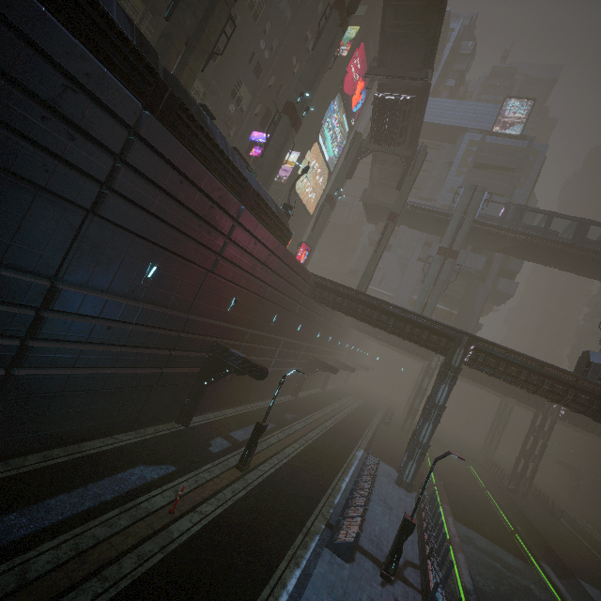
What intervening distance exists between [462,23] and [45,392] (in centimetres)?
10559

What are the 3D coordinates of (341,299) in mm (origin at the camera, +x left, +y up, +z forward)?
(-3486, 120, 25641)

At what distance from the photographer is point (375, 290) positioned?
5162 centimetres

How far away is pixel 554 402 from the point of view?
20.7m

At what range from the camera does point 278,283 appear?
2095cm

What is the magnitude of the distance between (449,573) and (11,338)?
61.2 feet

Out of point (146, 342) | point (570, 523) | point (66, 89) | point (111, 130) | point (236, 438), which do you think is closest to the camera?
point (66, 89)

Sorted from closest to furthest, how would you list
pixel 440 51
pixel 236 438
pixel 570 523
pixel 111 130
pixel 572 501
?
pixel 111 130
pixel 236 438
pixel 570 523
pixel 572 501
pixel 440 51

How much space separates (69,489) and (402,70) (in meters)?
36.2

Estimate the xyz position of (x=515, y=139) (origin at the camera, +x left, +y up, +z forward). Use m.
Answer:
(-34.07, 25.57, 47.72)

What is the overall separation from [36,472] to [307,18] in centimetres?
3770

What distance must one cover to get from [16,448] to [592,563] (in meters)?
39.1

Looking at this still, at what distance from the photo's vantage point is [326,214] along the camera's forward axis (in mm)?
34156

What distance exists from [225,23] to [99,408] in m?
19.4

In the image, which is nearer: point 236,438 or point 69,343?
point 69,343

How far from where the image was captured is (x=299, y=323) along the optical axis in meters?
27.9

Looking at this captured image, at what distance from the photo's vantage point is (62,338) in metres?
9.66

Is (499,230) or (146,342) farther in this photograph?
(499,230)

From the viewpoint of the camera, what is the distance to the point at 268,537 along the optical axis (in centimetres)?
1138

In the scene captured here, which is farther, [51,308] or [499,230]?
[499,230]

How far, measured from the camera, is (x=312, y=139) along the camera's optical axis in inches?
1454

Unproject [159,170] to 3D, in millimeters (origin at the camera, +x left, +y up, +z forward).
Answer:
(4879, 4490, 10375)

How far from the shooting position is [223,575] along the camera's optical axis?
9.12m
